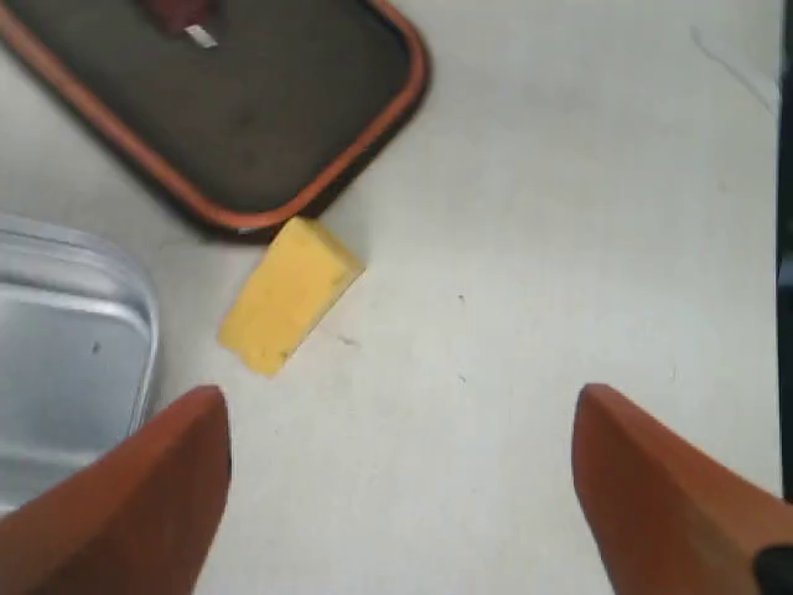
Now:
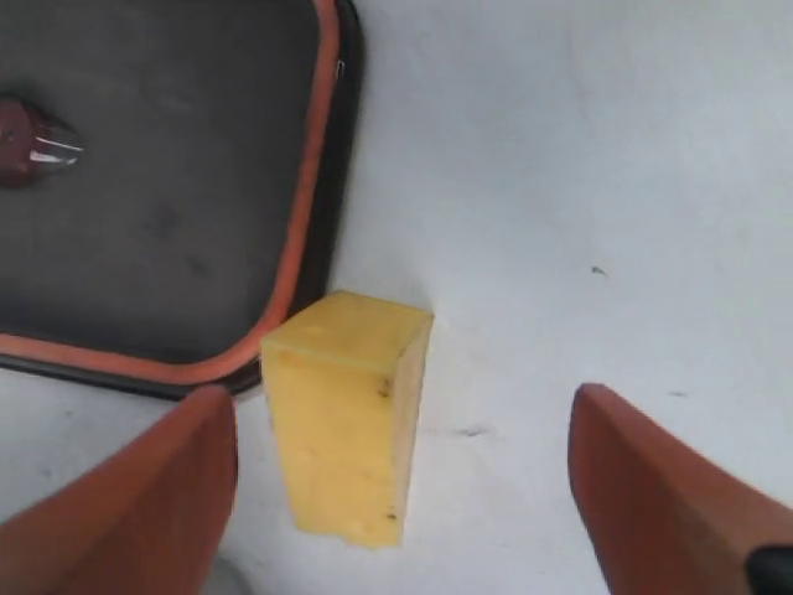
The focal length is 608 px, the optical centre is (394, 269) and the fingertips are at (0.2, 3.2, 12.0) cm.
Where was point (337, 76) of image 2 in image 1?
[399, 114]
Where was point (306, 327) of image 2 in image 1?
[312, 229]
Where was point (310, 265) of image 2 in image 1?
[319, 200]
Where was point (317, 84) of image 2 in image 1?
[385, 111]
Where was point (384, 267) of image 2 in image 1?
[355, 227]
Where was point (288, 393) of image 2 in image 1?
[281, 256]
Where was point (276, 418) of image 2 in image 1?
[264, 266]
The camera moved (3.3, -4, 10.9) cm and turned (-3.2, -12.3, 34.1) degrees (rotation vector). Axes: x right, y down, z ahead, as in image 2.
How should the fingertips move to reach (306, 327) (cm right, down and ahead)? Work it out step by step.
Match in image 1: (312, 229)
Lens distortion: small
Without the rotation = (312, 229) rotated by (3.2, 12.3, -34.1) degrees = (417, 212)
Disparity in y = 212 - 327 = -115 px
Pixels from centre = 212 - 269 = -57 px
Depth = (focal length · move down - pixels from centre · move ahead) / disparity = (608 · (-4) - (-57) · 10.9) / (-115) = (-2432 - (-621.3)) / (-115) = -1810.7 / (-115) = 15.7 cm
Right of the camera = (x - centre x) · depth / focal length = (306 - 394) · 15.7 / 608 = -2.3 cm
Down from the camera = (y - centre y) · depth / focal length = (327 - 269) · 15.7 / 608 = 1.5 cm
From the fingertips = (right, down, depth) - fingertips = (-2.3, 1.5, 15.7) - (0.2, 3.2, 12.0) = (-2.5, -1.7, 3.7) cm
Between the fingers? no
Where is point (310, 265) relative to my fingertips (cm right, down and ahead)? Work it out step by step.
Match in image 1: (319, 200)
Lens distortion: small
Without the rotation = (319, 200) rotated by (3.2, 12.3, -34.1) degrees = (407, 184)
Disparity in x = 407 - 310 = 97 px
Pixels from centre = 407 - 394 = 13 px
Depth = (focal length · move right - pixels from centre · move ahead) / disparity = (608 · 3.3 - 13 · 10.9) / 97 = (2006.4 - 141.7) / 97 = 1864.7 / 97 = 19.2 cm
Right of the camera = (x - centre x) · depth / focal length = (310 - 394) · 19.2 / 608 = -2.7 cm
Down from the camera = (y - centre y) · depth / focal length = (265 - 269) · 19.2 / 608 = -0.1 cm
From the fingertips = (right, down, depth) - fingertips = (-2.7, -0.1, 19.2) - (0.2, 3.2, 12.0) = (-2.9, -3.3, 7.2) cm
Between the fingers? no
